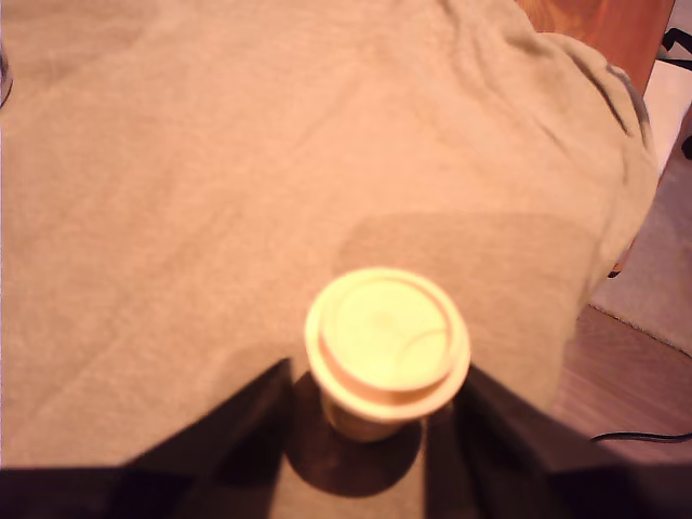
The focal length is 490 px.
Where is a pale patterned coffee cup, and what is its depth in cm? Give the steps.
Pixel: (385, 332)
Edges: (347, 274), (419, 418)
Span in the image = √((419 - 347)² + (418 - 274)²) = 161 px
Real span ≈ 3.4 cm
Distance from the camera = focal length × real span / span in the image = 490 × 3.4 / 161 = 10.3 cm
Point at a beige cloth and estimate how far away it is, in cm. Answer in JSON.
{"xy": [212, 157], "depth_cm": 18.1}
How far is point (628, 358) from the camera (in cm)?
106.4
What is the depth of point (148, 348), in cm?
13.6
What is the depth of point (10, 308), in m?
0.137
